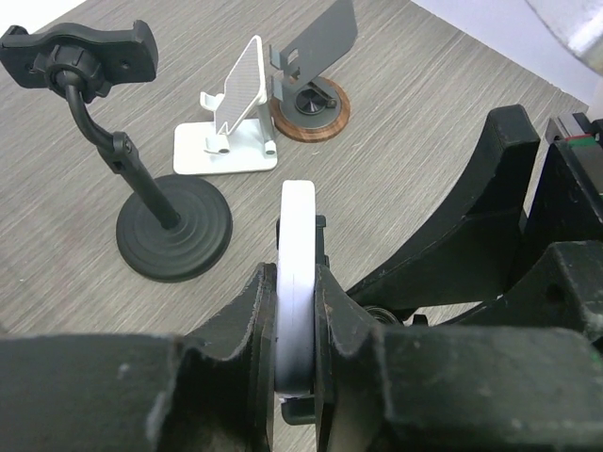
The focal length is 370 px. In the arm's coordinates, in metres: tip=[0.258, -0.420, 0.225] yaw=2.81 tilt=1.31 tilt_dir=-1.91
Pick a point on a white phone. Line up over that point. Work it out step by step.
White phone: pixel (297, 226)
Going straight down, the gripper lands at: (294, 273)
Gap right in the picture ≈ 0.001 m
Gap up in the picture ≈ 0.007 m
Picture right, in the arm's axes = (cos(yaw), sin(yaw)) = (cos(2.81), sin(2.81)) = (-0.946, 0.326)
Picture up, in the arm's axes = (-sin(yaw), cos(yaw)) = (-0.326, -0.946)
Move = gap right × picture right + gap up × picture up = 0.001 × (-0.946, 0.326) + 0.007 × (-0.326, -0.946) = (-0.003, -0.006) m
New position = tip + move = (0.258, -0.420) + (-0.003, -0.006) = (0.255, -0.426) m
Distance to move = √((-0.003)² + (-0.006)²) = 0.007 m
Lined up before the move (within 0.02 m)? 0.007 < 0.02, so yes
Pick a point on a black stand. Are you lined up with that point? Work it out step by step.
Black stand: pixel (174, 226)
Going straight down, the gripper lands at: (294, 273)
Gap right in the picture ≈ -0.110 m
Gap up in the picture ≈ 0.103 m
Picture right, in the arm's axes = (cos(yaw), sin(yaw)) = (cos(2.81), sin(2.81)) = (-0.946, 0.326)
Picture up, in the arm's axes = (-sin(yaw), cos(yaw)) = (-0.326, -0.946)
Move = gap right × picture right + gap up × picture up = -0.110 × (-0.946, 0.326) + 0.103 × (-0.326, -0.946) = (0.070, -0.133) m
New position = tip + move = (0.258, -0.420) + (0.070, -0.133) = (0.328, -0.553) m
Distance to move = √(0.070² + (-0.133)²) = 0.150 m
Lined up (within 0.02 m)? 0.150 ≥ 0.02, so no
